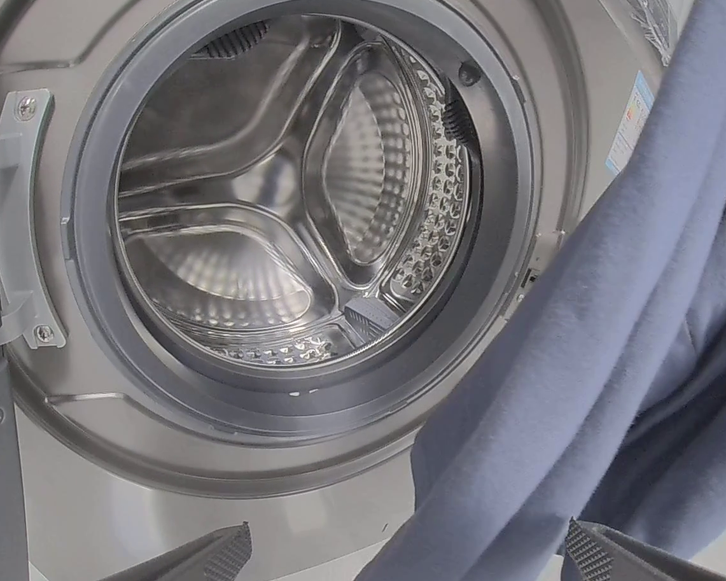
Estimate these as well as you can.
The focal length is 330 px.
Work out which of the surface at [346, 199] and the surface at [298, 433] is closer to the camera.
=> the surface at [298, 433]
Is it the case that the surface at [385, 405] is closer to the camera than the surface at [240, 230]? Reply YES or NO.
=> YES
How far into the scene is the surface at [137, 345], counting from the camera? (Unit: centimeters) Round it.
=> about 17 centimeters
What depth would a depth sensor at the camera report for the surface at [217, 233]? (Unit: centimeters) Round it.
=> about 45 centimeters
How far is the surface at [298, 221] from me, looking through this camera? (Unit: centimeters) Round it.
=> about 49 centimeters
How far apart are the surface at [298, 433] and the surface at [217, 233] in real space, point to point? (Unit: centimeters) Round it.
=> about 32 centimeters
